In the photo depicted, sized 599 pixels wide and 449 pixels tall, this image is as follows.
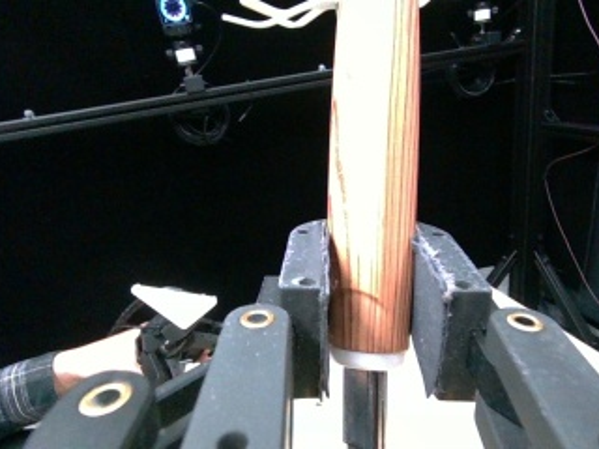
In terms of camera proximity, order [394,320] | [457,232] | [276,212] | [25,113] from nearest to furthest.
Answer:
[394,320] → [25,113] → [276,212] → [457,232]

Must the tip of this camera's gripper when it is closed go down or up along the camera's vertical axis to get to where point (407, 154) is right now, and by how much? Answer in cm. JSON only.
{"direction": "up", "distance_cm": 2.3}

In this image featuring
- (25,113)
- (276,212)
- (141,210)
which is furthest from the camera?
(276,212)

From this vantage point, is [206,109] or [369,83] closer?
[369,83]

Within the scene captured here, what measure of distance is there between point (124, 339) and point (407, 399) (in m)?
0.332

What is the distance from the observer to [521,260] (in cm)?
141.8

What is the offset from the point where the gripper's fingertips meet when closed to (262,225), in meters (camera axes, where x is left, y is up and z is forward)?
(0.121, 0.004, 1.093)

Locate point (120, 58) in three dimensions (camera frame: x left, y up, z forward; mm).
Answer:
(412, 384, 968)

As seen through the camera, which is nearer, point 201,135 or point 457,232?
point 201,135

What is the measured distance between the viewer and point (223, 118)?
1064mm

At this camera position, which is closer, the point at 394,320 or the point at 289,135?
the point at 394,320

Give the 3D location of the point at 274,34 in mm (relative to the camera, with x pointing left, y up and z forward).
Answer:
(64, 489, 1051)

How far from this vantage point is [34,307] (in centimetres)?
111.8

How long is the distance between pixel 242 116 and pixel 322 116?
229 millimetres

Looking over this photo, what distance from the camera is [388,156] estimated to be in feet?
0.299

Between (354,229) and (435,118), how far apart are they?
129.8cm

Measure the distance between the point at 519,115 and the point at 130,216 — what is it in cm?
120.5

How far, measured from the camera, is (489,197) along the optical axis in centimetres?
143.2

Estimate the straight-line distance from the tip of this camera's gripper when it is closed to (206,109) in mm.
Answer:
993

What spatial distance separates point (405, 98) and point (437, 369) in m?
0.059

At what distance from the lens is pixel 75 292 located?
1.131 m

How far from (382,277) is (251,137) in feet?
3.473

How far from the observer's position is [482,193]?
1.415 m

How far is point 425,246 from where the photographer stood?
0.090 m

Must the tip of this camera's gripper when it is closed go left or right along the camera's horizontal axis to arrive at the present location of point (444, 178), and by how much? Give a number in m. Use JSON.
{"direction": "right", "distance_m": 0.477}

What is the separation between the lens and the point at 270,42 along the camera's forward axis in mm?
1055

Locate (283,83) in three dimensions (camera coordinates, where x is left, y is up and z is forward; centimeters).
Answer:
(3.9, 36.0, 104.1)
